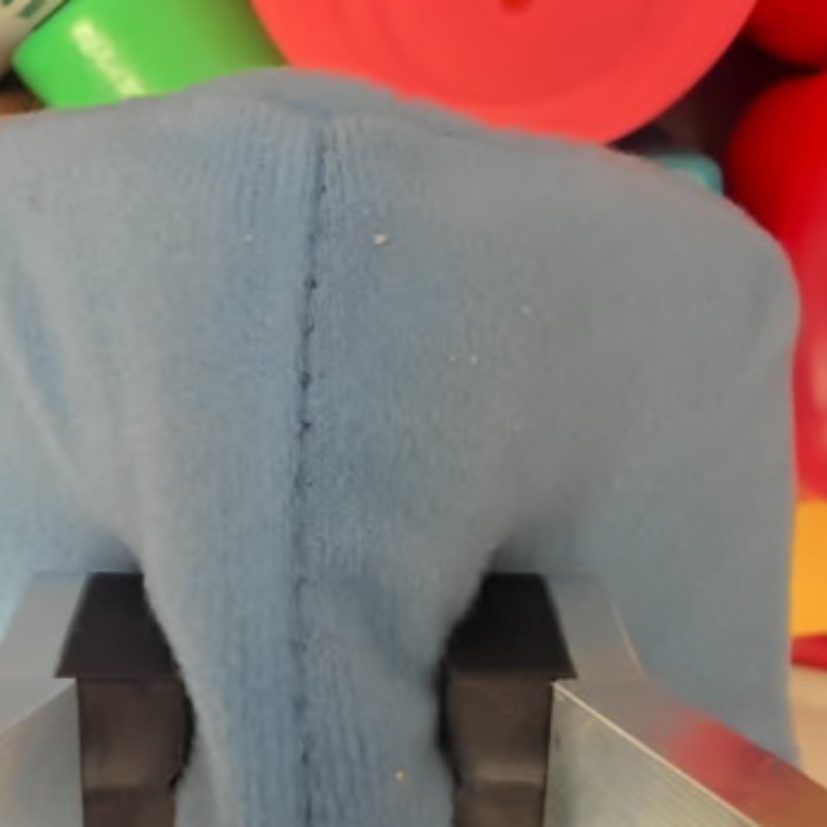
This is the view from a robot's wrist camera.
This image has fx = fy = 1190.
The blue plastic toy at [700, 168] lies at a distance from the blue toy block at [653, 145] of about 1 inch.
